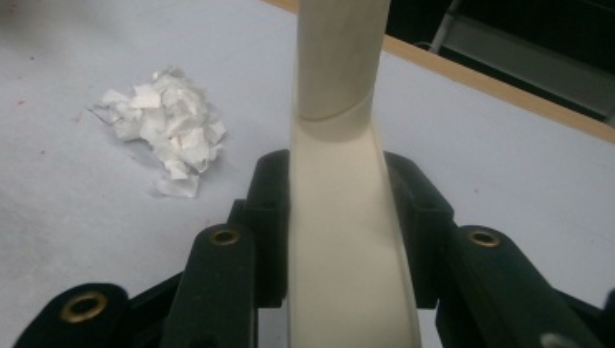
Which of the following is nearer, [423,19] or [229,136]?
[229,136]

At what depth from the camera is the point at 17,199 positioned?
0.658 feet

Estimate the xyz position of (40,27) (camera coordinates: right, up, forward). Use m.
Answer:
(-0.249, 0.137, 0.329)

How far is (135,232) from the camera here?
7.89 inches

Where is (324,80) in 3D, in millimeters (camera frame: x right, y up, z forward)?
(5, 27, 103)

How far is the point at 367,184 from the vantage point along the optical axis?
94mm

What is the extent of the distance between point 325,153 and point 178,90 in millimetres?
198

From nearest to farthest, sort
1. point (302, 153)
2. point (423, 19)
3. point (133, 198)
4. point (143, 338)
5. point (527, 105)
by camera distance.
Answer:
point (143, 338) < point (302, 153) < point (133, 198) < point (527, 105) < point (423, 19)

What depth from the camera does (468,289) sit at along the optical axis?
2.49 inches

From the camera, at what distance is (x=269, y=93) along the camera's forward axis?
0.320m

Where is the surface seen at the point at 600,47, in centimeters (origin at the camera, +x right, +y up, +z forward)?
(107.4, 46.5, 131.9)

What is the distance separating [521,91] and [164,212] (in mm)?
451

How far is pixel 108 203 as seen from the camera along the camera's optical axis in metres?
0.211

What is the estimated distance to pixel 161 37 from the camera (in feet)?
1.169

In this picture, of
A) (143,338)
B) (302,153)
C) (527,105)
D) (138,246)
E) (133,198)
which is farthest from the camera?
(527,105)

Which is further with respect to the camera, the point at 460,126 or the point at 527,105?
the point at 527,105

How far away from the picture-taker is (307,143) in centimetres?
11.1

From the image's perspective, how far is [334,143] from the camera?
0.110m

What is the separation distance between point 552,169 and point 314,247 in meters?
0.317

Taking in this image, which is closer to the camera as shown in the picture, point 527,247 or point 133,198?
point 133,198

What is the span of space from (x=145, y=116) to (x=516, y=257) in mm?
254

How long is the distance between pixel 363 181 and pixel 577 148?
0.352m

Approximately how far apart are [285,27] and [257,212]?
389mm
